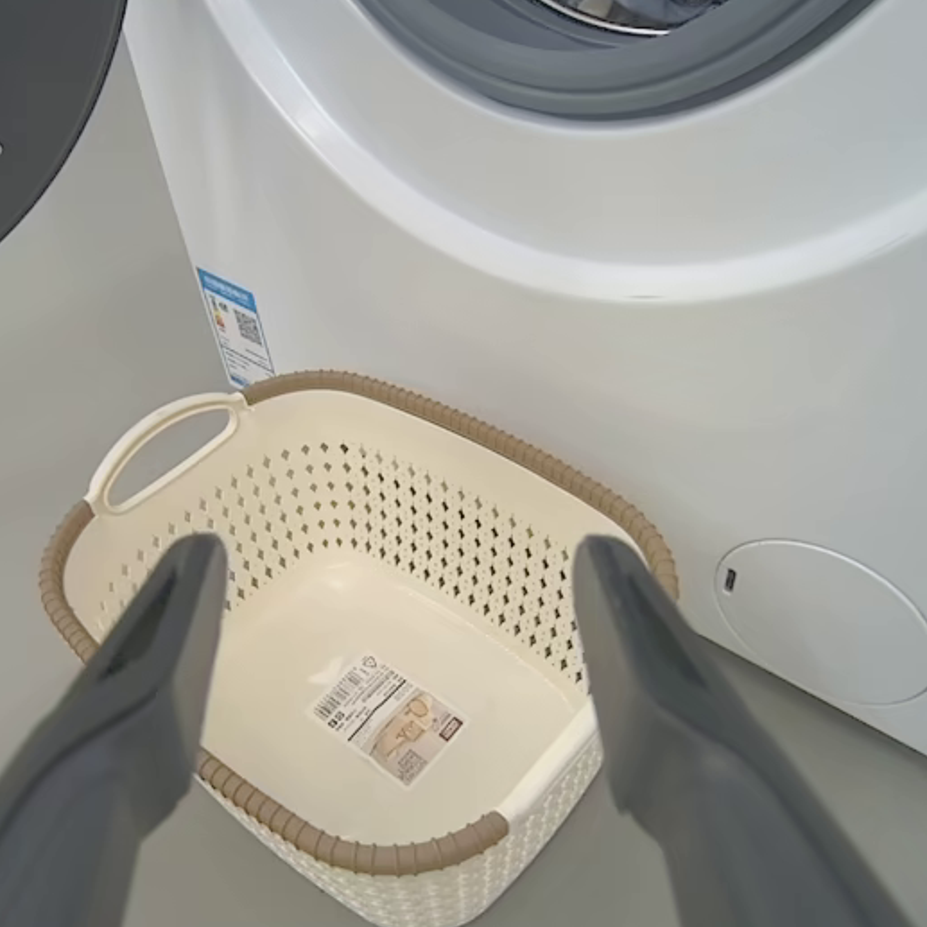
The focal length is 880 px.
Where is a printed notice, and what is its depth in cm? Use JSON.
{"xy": [382, 712], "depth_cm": 48.3}
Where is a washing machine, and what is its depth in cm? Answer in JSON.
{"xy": [917, 251], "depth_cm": 28.7}
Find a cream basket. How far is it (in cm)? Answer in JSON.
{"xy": [398, 520], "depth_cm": 54.5}
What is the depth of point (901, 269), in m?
0.294
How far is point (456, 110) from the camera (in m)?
0.408
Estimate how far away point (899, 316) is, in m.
0.304
